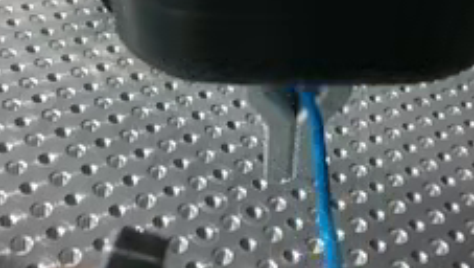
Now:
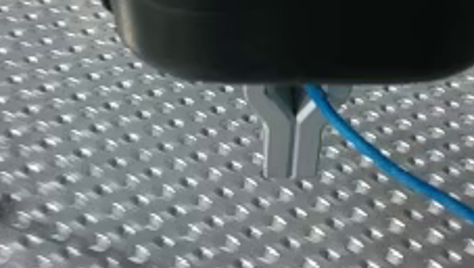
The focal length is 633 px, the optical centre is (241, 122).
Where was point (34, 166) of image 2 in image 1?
out of view
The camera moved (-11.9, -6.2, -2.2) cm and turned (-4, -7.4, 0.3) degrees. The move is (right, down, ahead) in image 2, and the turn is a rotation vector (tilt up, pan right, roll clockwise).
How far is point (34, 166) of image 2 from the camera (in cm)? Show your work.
Match in image 1: out of view, so can't triangulate
Depth by eye ≈ 33.8 cm
